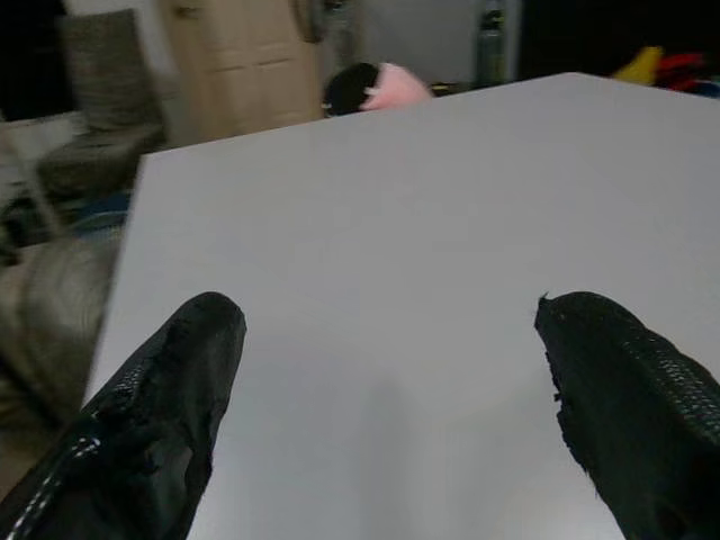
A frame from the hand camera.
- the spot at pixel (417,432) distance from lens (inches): 7.3
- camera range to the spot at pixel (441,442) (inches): 7.1
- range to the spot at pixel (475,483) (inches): 6.4
